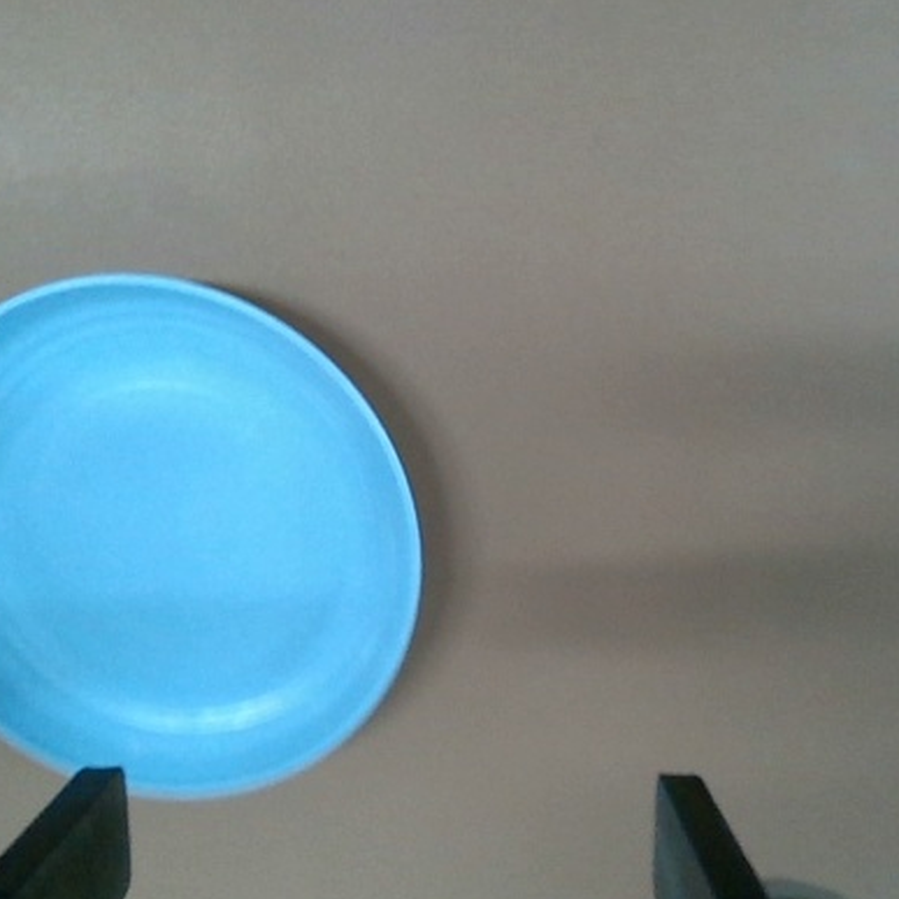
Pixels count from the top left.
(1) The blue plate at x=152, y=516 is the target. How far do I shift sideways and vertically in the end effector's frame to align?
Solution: 4.1 inches left, 0.8 inches up.
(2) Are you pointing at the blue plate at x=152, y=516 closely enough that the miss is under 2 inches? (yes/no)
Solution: No.
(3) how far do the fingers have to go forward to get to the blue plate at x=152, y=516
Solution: 7.3 inches.
